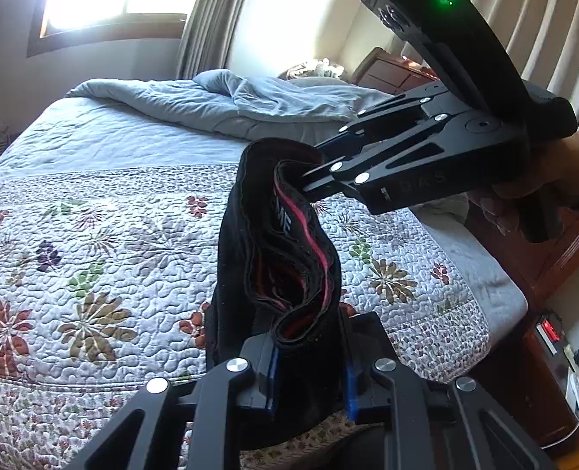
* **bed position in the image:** column 107, row 229
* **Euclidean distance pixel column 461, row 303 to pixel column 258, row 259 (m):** 0.679
